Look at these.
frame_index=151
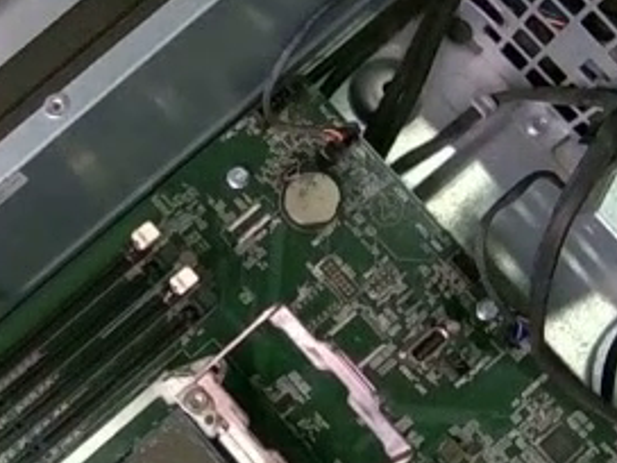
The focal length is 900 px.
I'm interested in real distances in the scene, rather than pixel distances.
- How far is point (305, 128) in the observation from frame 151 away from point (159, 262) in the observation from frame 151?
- roughly 0.074 metres
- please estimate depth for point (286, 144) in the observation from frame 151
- I'd estimate 0.333 metres.
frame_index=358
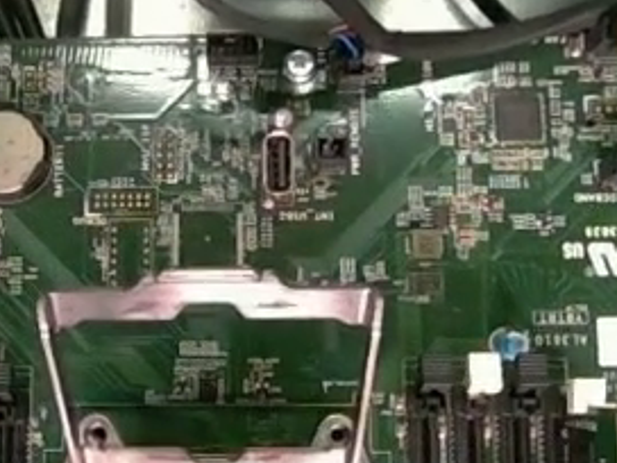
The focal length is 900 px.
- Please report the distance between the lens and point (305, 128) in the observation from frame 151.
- Roughly 0.333 metres.
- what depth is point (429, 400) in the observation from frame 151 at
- 0.324 metres from the camera.
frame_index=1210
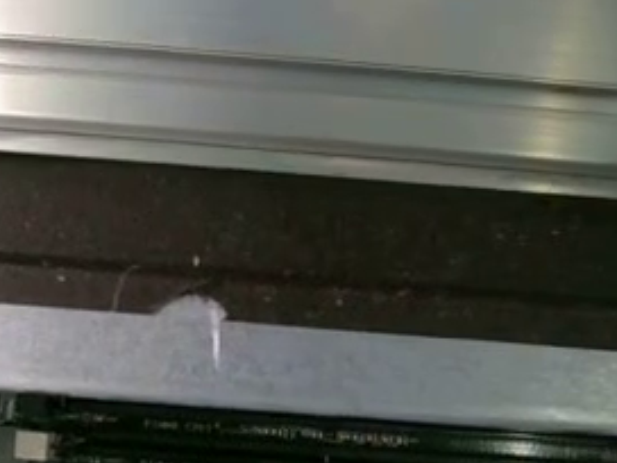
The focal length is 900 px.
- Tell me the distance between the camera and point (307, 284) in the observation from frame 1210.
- The depth is 0.071 metres.
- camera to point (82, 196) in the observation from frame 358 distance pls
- I'd estimate 0.212 metres.
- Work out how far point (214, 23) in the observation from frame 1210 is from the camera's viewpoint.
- It's roughly 0.255 metres from the lens.
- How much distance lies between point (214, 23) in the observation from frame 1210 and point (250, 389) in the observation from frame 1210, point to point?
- Looks like 0.200 metres.
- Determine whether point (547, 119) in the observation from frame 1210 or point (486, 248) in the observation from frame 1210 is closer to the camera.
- Closer: point (486, 248) in the observation from frame 1210
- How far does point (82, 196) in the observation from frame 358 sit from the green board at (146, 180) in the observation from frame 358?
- 0.016 metres or so.
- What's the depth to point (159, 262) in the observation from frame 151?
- Somewhere near 0.308 metres.
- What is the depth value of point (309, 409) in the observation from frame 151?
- Point (309, 409) in the observation from frame 151 sits about 0.320 metres away.
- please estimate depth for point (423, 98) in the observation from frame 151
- The depth is 0.359 metres.
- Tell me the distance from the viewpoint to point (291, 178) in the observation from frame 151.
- Roughly 0.325 metres.
